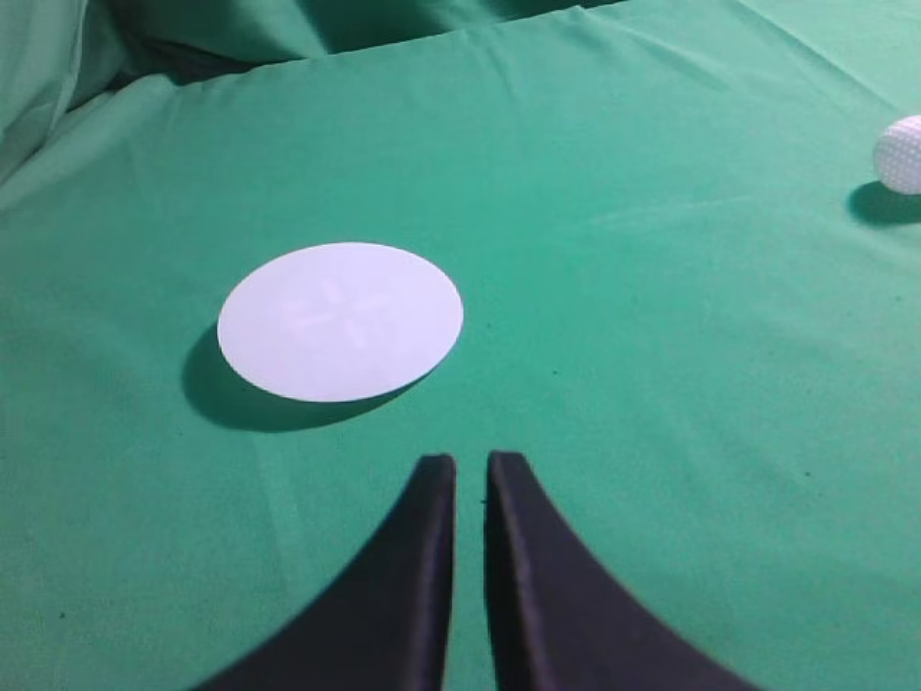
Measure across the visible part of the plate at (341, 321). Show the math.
Real size: about 11.8 cm
Opposite edges: (217, 329), (463, 314)
Size in pixels = sqrt((463 - 217)^2 + (329 - 314)^2) = 246 px
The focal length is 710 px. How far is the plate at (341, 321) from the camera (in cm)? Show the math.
Distance = focal length * real size / size in pixels = 710 * 11.8 / 246 = 34.1 cm
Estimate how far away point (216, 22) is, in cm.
64.2
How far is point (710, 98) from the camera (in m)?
0.495
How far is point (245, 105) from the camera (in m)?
0.596
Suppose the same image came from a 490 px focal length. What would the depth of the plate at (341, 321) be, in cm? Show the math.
Distance = focal length * real size / size in pixels = 490 * 11.8 / 246 = 23.5 cm
